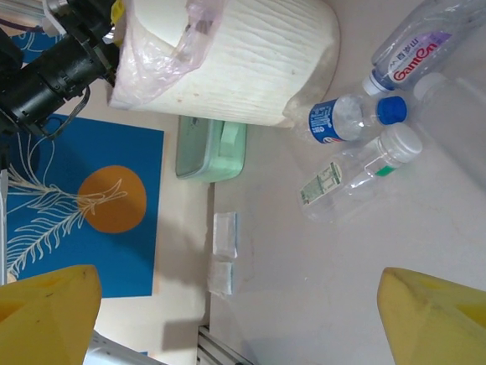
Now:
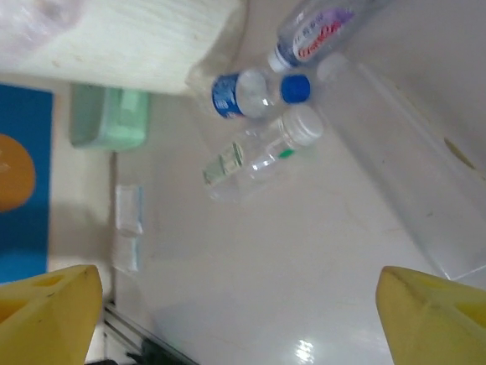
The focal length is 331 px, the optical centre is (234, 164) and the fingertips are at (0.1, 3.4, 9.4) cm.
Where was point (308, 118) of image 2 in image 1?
[407, 136]
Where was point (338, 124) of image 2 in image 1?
[439, 138]
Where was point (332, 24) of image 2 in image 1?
[428, 46]
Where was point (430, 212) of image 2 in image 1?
out of view
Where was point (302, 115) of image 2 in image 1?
[401, 133]
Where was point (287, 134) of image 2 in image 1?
[386, 152]
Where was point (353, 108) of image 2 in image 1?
[454, 121]
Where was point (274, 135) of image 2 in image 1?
[372, 154]
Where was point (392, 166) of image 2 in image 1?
out of view
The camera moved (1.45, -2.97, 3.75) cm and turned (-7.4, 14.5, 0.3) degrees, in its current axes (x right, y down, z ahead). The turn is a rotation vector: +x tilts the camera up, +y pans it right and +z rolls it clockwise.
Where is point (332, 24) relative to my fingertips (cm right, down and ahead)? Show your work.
Match in image 1: (428, 46)
Lens distortion: small
Without the rotation = (428, 46) rotated by (7.4, -14.5, -0.3) degrees = (334, 10)
Disparity in y = 10 - 24 = -14 px
Pixels from centre = 10 - 164 = -154 px
Depth = (focal length * move down - pixels from centre * move ahead) / disparity = (331 * (-2.97) - (-154) * 3.75) / (-14) = (-983.07 - (-577.5)) / (-14) = -405.57 / (-14) = 29.0 cm
Right of the camera = (x - centre x) * depth / focal length = (332 - 234) * 29.0 / 331 = 8.6 cm
Down from the camera = (y - centre y) * depth / focal length = (24 - 164) * 29.0 / 331 = -12.3 cm
From the fingertips = (right, down, depth) - fingertips = (8.6, -12.3, 29.0) - (0.1, 3.4, 9.4) = (8.5, -15.7, 19.6) cm
Is that point where the fingertips would close? no
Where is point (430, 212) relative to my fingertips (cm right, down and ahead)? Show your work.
Match in image 1: out of view, so can't triangulate
Depth by eye: about 22.6 cm
Right of the camera: about 13.6 cm
Down from the camera: about 3.3 cm
From the fingertips = (right, down, depth) - fingertips = (13.6, 3.3, 22.6) - (0.1, 3.4, 9.4) = (13.5, -0.1, 13.2) cm
Is that point where the fingertips would close? no
